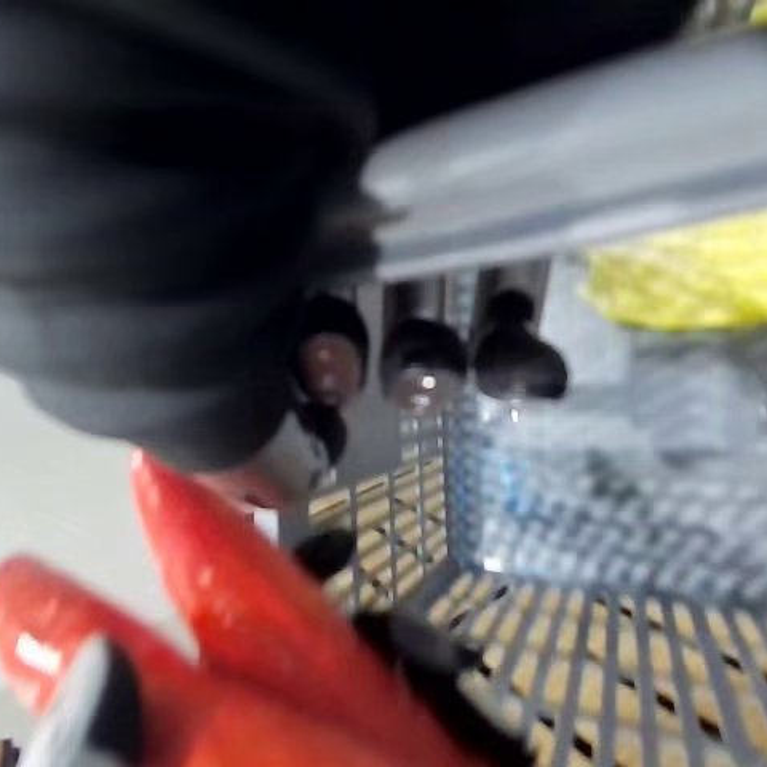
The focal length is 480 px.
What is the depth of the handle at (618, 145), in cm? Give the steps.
Real span ≈ 1.7 cm
Edges: (604, 67), (634, 232)
Span in the image = √((634 − 604)² + (232 − 67)²) = 168 px
Depth = focal length × real span / span in the image = 480 × 1.7 / 168 = 4.9 cm
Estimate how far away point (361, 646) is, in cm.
12.2
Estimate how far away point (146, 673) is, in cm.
9.1
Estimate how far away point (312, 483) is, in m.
0.098
